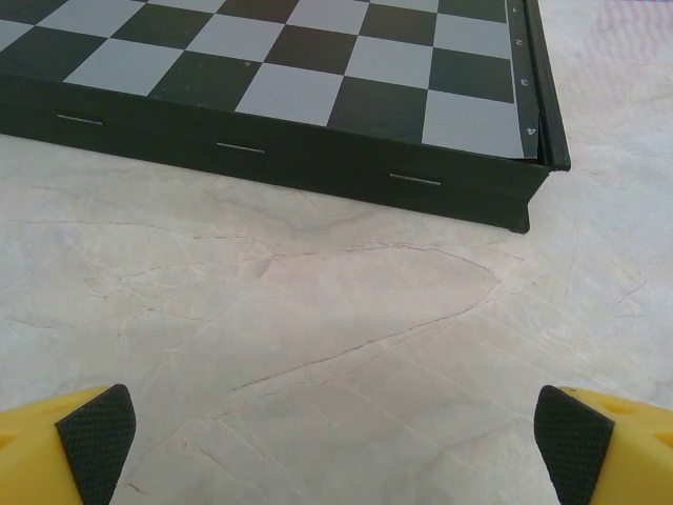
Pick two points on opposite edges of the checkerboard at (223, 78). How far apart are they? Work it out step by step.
Physical size ≈ 22.2 cm
Opposite edges: (37, 78), (517, 78)
Size in the image = 517 - 37 = 480 px
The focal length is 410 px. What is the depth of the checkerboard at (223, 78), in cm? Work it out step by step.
Distance from the camera = focal length · physical size / size in the image = 410 · 22.2 / 480 = 19.0 cm
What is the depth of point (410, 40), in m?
0.216
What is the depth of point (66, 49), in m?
0.196
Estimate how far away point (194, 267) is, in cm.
17.5
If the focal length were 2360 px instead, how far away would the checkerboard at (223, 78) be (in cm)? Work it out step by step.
Distance from the camera = focal length · physical size / size in the image = 2360 · 22.2 / 480 = 109.2 cm
